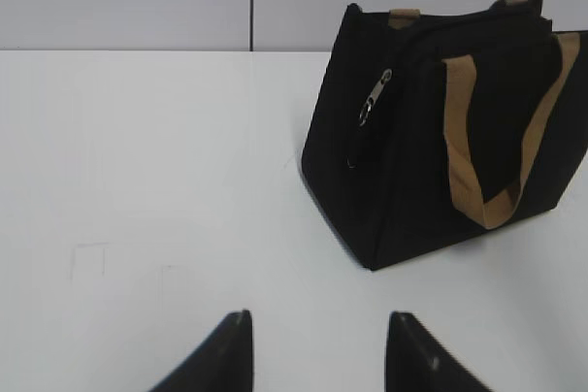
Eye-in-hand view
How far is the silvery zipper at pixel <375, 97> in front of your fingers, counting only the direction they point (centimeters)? 25.4 cm.
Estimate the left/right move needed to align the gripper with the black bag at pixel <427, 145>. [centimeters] It's 7.8 cm right.
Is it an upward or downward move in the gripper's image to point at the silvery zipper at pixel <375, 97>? Up, in the image.
